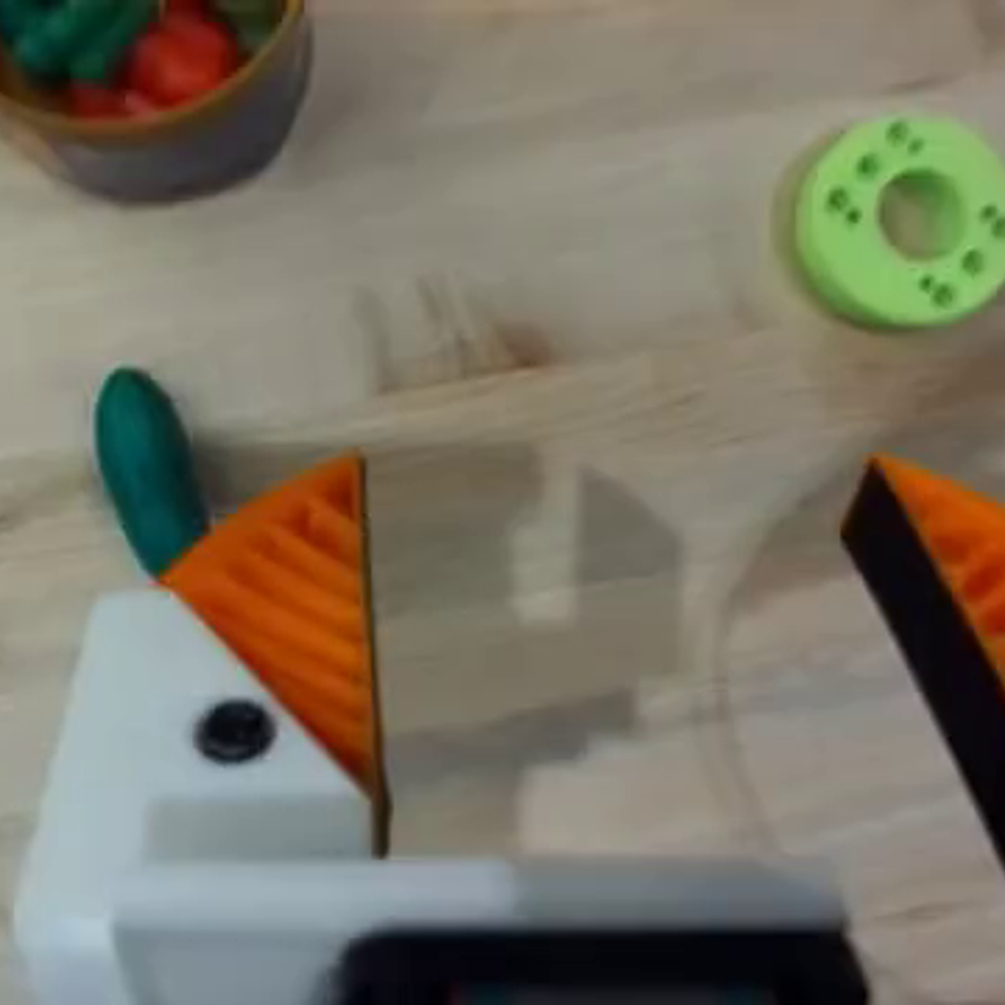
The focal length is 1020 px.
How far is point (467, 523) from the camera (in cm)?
42.5
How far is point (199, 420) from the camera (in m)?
0.43
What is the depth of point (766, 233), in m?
0.46
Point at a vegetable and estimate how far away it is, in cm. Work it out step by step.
Pixel: (143, 467)
Edges: (105, 481), (193, 456)
Apparent size = sqrt((193 - 105)^2 + (481 - 456)^2) = 91 px
True size: about 3.5 cm
Distance = focal length * true size / apparent size = 1020 * 3.5 / 91 = 39.2 cm
